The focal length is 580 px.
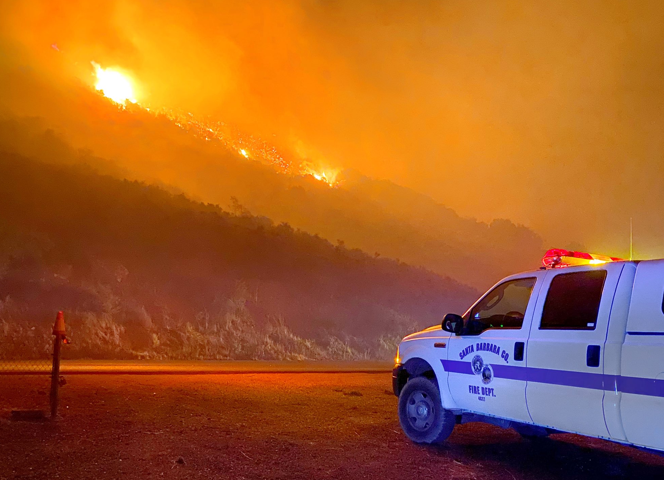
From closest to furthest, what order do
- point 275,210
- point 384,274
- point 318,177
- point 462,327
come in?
1. point 462,327
2. point 384,274
3. point 275,210
4. point 318,177

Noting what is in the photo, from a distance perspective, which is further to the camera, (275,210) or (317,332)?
(275,210)

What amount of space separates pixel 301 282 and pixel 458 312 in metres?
10.5

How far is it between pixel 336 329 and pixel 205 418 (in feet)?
54.6

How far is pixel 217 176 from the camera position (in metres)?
48.8

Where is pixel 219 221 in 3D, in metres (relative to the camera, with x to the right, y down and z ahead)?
(-6.11, -1.00, 31.43)

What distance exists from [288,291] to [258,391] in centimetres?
1612

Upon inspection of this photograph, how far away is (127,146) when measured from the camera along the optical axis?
45355 mm

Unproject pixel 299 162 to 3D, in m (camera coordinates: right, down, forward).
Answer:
(-3.40, -8.06, 60.35)

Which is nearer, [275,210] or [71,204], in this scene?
[71,204]

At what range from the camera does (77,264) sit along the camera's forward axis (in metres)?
23.4

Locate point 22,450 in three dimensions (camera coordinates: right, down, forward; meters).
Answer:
(-3.30, 2.24, 6.12)

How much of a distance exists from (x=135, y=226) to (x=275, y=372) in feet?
54.1

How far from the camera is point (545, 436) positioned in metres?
7.87

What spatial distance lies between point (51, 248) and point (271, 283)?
9.44 meters

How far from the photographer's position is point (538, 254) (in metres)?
60.9

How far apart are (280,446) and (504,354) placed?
276cm

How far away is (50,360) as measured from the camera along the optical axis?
49.8 ft

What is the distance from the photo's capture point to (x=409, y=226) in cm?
5552

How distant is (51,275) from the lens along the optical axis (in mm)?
21822

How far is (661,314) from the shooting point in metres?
4.63

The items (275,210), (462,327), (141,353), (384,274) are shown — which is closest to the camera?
(462,327)

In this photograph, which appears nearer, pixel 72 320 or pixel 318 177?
pixel 72 320
